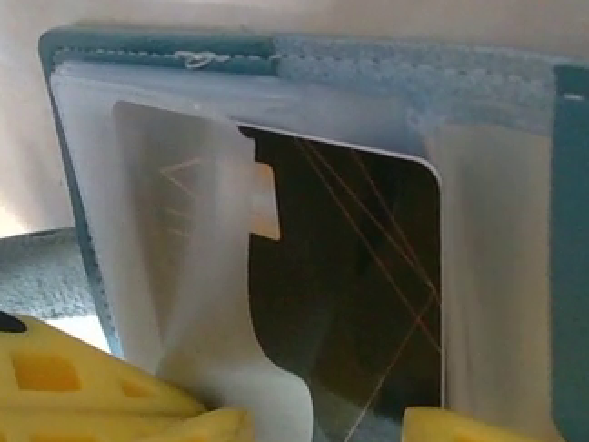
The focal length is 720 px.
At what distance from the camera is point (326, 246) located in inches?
3.70

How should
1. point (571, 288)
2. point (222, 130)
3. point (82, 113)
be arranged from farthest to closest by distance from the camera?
1. point (82, 113)
2. point (222, 130)
3. point (571, 288)

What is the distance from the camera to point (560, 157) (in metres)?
0.07

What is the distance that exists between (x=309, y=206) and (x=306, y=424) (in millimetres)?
36

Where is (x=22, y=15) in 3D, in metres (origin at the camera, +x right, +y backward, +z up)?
(-0.053, -0.139, 0.040)

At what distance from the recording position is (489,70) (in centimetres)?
7.5

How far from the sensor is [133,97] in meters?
0.11

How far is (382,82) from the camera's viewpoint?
8.4 cm

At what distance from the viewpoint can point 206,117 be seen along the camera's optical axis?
0.10m

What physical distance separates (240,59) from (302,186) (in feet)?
0.07

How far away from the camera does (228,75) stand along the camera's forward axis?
0.328 feet

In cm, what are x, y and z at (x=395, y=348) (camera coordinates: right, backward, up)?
(1.3, -9.2, -1.6)

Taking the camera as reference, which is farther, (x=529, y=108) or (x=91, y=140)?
(x=91, y=140)

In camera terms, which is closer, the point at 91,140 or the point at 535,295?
the point at 535,295

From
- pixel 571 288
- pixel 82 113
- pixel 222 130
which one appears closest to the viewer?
pixel 571 288

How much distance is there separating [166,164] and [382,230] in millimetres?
40

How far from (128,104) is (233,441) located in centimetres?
5.6

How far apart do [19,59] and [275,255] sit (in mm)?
81

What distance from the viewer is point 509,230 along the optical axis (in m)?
0.07

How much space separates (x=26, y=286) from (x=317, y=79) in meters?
0.10

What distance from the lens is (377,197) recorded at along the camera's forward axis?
3.37 inches

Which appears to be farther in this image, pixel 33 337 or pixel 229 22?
pixel 33 337

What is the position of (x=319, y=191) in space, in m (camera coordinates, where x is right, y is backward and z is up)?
(0.003, -0.092, 0.004)
